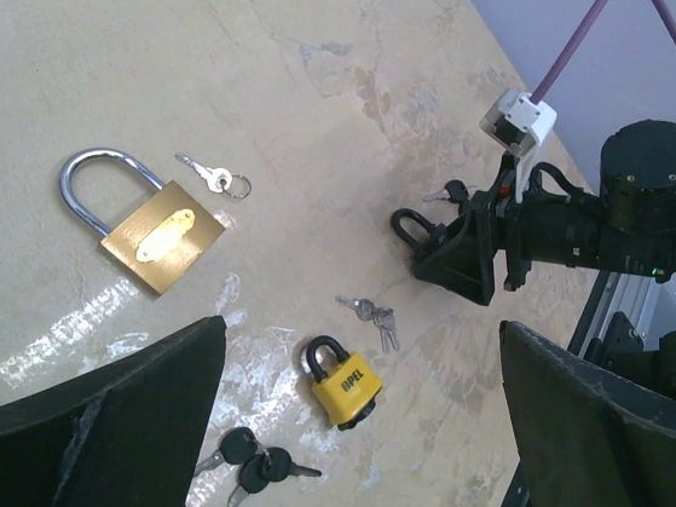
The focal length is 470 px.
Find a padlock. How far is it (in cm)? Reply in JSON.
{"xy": [162, 238], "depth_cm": 31.3}
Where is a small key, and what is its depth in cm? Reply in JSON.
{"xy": [277, 468], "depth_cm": 32.7}
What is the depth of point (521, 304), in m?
0.554
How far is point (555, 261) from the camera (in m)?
0.375
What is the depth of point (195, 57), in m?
0.378
